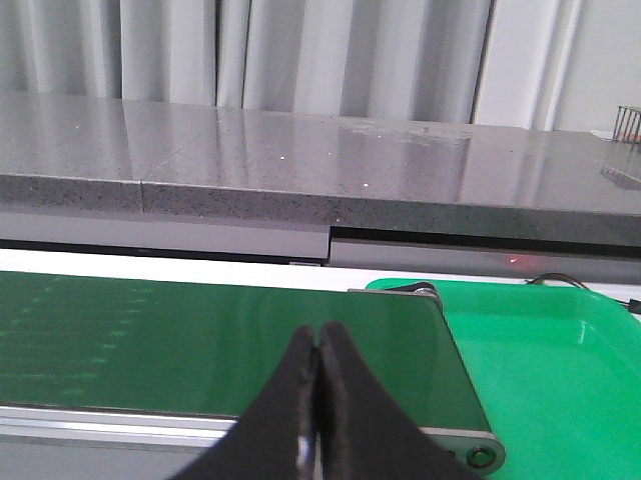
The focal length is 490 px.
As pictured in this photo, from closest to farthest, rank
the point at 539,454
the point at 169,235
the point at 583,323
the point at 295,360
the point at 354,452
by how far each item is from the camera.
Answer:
the point at 354,452, the point at 295,360, the point at 539,454, the point at 583,323, the point at 169,235

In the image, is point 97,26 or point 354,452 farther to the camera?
point 97,26

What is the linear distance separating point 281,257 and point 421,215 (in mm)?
174

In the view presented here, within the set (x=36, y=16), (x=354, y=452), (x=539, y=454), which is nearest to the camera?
(x=354, y=452)

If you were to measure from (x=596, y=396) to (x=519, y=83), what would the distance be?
87.2cm

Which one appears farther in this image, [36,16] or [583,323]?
[36,16]

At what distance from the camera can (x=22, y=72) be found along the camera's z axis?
3.621ft

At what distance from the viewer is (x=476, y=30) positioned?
42.42 inches

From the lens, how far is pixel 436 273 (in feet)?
2.00

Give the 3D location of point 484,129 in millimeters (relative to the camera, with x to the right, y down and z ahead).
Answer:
(367, -218, 1090)

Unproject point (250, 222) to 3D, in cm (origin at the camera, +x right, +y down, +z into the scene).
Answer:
(-7.8, -0.7, 58.2)

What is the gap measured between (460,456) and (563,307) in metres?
0.30

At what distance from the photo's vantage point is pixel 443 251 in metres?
0.60

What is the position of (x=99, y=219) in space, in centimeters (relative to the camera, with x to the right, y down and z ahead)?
(-25.7, -1.1, 58.6)

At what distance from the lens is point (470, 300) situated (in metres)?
0.51

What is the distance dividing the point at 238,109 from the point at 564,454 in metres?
0.92

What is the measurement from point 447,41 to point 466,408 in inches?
38.68

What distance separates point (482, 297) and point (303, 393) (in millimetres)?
464

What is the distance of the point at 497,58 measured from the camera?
43.06 inches

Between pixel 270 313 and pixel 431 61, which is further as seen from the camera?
pixel 431 61

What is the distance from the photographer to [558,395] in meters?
0.41

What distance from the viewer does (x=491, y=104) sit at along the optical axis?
3.718 ft

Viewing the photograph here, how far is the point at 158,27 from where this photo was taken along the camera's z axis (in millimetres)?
1077
